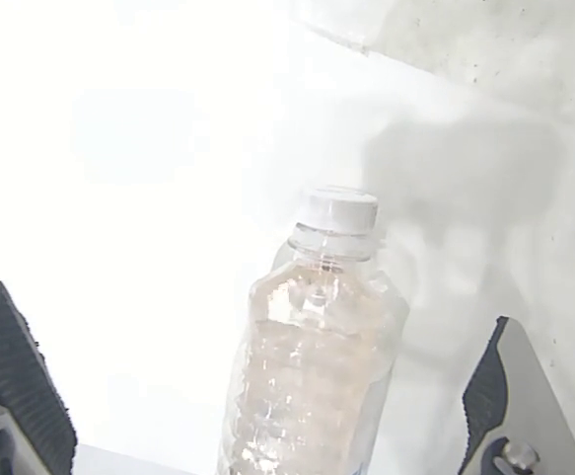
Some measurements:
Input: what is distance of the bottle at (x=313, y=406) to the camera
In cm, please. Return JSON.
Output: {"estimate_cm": 17.8}
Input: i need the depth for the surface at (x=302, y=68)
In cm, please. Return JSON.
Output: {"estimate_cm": 20.0}
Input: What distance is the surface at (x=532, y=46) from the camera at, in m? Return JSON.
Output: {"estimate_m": 0.183}
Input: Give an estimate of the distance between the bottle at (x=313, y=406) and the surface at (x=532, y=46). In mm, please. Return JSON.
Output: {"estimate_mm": 156}
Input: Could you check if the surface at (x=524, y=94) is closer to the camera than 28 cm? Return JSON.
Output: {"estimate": true}
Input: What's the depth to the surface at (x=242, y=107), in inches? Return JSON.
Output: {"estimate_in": 8.2}
